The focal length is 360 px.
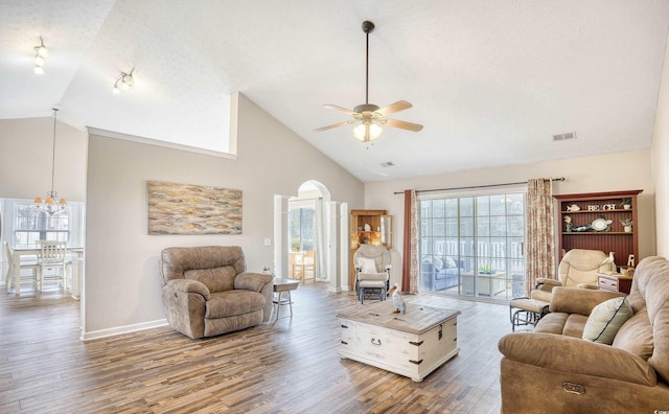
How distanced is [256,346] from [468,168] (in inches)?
194

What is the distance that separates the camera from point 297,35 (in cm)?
425

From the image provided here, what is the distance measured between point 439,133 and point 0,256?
1006 centimetres

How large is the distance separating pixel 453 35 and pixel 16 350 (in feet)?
19.0

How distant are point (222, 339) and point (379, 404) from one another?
7.57ft

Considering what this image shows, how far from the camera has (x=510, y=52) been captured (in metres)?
3.75

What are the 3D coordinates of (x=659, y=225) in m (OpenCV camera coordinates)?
(4.00, 0.23, 4.40)

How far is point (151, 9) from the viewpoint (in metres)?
4.11

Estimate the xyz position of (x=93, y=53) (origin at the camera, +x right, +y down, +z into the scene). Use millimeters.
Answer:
(-3326, -2114, 4922)

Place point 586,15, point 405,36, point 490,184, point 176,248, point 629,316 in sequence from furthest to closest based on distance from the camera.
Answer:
point 490,184, point 176,248, point 405,36, point 586,15, point 629,316

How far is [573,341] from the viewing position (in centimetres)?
203

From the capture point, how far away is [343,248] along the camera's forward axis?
777 cm

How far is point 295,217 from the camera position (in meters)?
10.0

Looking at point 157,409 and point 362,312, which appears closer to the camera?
point 157,409

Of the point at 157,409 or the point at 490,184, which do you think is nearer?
the point at 157,409

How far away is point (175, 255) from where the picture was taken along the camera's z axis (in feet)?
15.4

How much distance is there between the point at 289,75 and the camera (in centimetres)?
511

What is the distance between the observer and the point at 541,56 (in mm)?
3711

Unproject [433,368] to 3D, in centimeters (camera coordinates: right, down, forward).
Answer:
(91, 148, 328)

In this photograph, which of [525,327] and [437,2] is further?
[525,327]

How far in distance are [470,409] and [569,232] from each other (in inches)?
155

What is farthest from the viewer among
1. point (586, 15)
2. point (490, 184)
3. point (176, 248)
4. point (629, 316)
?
point (490, 184)

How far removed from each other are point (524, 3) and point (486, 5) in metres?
0.31
